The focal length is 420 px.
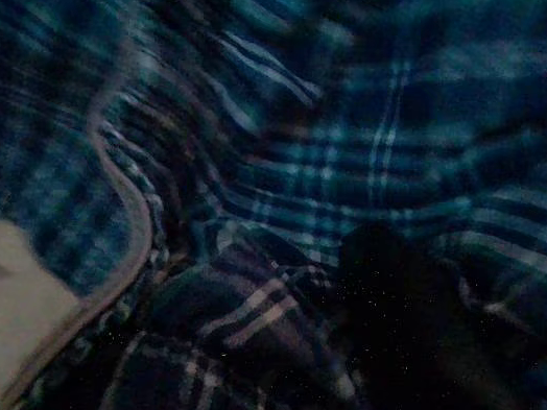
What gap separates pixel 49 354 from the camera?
0.070 m

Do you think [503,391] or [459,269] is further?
[459,269]

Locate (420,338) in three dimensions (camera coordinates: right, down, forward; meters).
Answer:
(0.022, 0.020, 0.062)

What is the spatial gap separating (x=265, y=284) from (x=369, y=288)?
19 mm

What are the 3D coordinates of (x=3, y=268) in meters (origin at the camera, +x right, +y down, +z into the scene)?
(-0.466, 0.110, 0.698)

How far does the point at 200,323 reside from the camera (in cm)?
7.2

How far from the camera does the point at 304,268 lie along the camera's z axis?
0.298 ft

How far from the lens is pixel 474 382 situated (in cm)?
5.6

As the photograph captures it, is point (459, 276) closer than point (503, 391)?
No

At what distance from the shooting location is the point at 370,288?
7.6cm

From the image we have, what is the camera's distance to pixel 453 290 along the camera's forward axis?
0.220 ft

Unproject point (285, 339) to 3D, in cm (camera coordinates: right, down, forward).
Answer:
(0.2, 2.2, 6.9)

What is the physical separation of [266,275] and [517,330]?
4.4 cm

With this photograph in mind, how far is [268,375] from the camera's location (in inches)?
2.68

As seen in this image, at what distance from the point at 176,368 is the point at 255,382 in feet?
0.042

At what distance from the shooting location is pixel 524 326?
7.2 cm

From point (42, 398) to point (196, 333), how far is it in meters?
0.027

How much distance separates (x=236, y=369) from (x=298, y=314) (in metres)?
0.014

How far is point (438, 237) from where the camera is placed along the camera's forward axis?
0.088m

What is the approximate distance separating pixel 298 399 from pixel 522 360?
0.123ft
